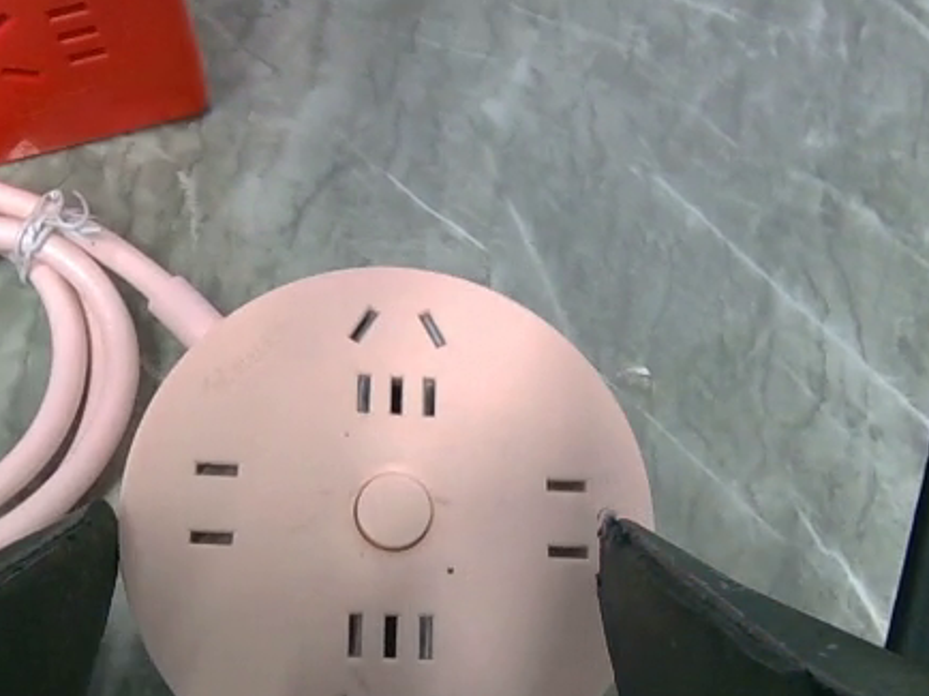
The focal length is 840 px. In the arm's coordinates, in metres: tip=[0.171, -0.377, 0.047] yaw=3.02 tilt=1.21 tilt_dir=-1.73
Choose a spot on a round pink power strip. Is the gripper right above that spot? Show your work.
Round pink power strip: at (375, 472)
Going straight down, the gripper lands at: (351, 552)
Error right in the image ≈ 0.005 m
Error up in the image ≈ 0.016 m
Image right, in the arm's axes = (cos(yaw), sin(yaw)) = (cos(3.02), sin(3.02)) = (-0.993, 0.121)
Image up, in the arm's axes = (-sin(yaw), cos(yaw)) = (-0.121, -0.993)
Move = error right × image right + error up × image up = 0.005 × (-0.993, 0.121) + 0.016 × (-0.121, -0.993) = (-0.007, -0.015) m
Goal = tip + move = (0.171, -0.377) + (-0.007, -0.015) = (0.164, -0.392) m
Distance to move = √((-0.007)² + (-0.015)²) = 0.017 m
Lined up (within 0.02 m)? 0.017 < 0.02, so yes
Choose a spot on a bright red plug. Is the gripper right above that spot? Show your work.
Bright red plug: at (37, 26)
Going straight down, the gripper lands at: (351, 552)
Error right in the image ≈ -0.066 m
Error up in the image ≈ 0.097 m
Image right, in the arm's axes = (cos(yaw), sin(yaw)) = (cos(3.02), sin(3.02)) = (-0.993, 0.121)
Image up, in the arm's axes = (-sin(yaw), cos(yaw)) = (-0.121, -0.993)
Move = error right × image right + error up × image up = -0.066 × (-0.993, 0.121) + 0.097 × (-0.121, -0.993) = (0.054, -0.104) m
Goal = tip + move = (0.171, -0.377) + (0.054, -0.104) = (0.225, -0.481) m
Distance to move = √(0.054² + (-0.104)²) = 0.117 m
Lined up (within 0.02 m)? 0.117 ≥ 0.02, so no
